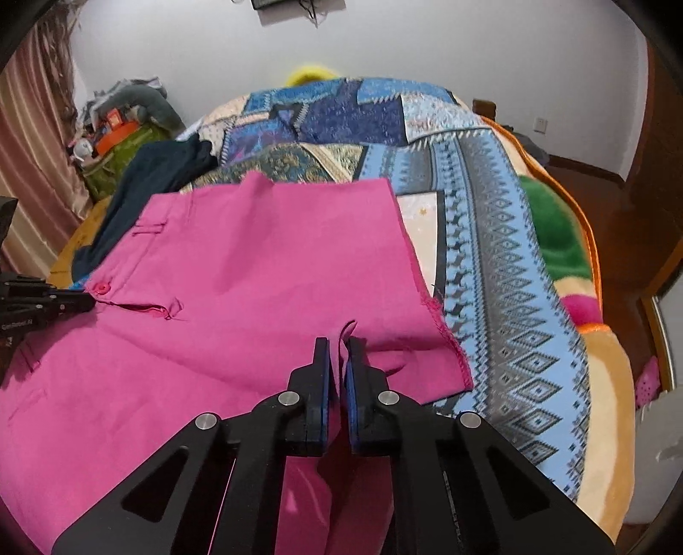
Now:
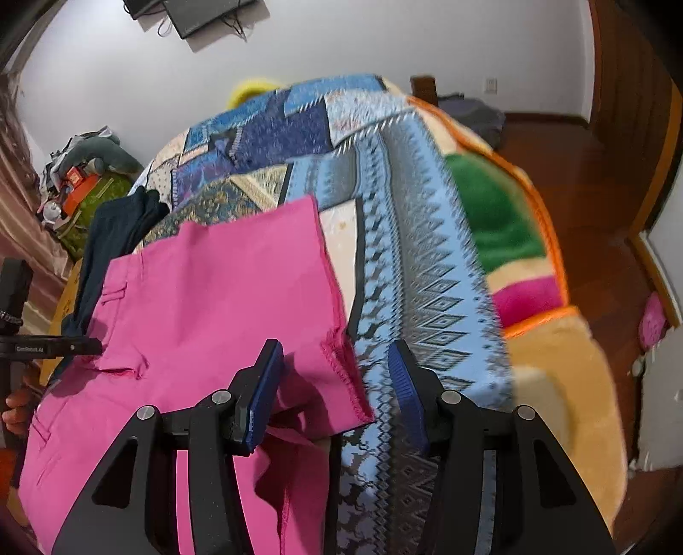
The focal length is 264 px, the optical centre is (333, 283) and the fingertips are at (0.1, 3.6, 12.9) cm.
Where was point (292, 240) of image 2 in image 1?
[370, 214]
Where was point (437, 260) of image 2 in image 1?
[511, 261]
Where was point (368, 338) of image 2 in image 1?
[454, 315]
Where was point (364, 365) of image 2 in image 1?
[456, 337]
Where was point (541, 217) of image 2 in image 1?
[590, 248]
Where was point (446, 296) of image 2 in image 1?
[523, 291]
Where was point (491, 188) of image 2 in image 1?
[557, 212]
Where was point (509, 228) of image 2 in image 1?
[568, 249]
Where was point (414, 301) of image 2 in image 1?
[494, 291]
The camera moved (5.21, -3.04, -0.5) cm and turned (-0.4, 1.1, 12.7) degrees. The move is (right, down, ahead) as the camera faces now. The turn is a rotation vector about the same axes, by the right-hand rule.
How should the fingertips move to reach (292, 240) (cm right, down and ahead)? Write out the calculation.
Same point in image 1: (370, 214)
Lens distortion: small
Corrected for the turn = (370, 214) rotated by (0.4, -1.1, -12.7) degrees = (349, 206)
Parallax in x = 349 - 292 = 57 px
Pixels from centre = 349 - 333 = 16 px
Depth = (focal length · move right - pixels from centre · move ahead) / parallax = (264 · 5.21 - 16 · (-0.5)) / 57 = (1375.44 - (-8)) / 57 = 1383.44 / 57 = 24.3 cm
Right of the camera = (x - centre x) · depth / focal length = (292 - 333) · 24.3 / 264 = -3.8 cm
Down from the camera = (y - centre y) · depth / focal length = (240 - 283) · 24.3 / 264 = -4.0 cm
Offset = (right, down, depth) - fingertips = (-3.8, -4.0, 24.3) - (0.1, 3.6, 12.9) = (-3.9, -7.6, 11.4) cm
Between the fingers? no
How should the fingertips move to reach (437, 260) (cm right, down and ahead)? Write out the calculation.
Same point in image 1: (511, 261)
Lens distortion: too large to triangulate
Depth by eye ≈ 17.1 cm
Right of the camera ≈ 7.2 cm
Down from the camera ≈ -1.6 cm
Offset = (right, down, depth) - fingertips = (7.2, -1.6, 17.1) - (0.1, 3.6, 12.9) = (7.1, -5.2, 4.2) cm
Between the fingers? no
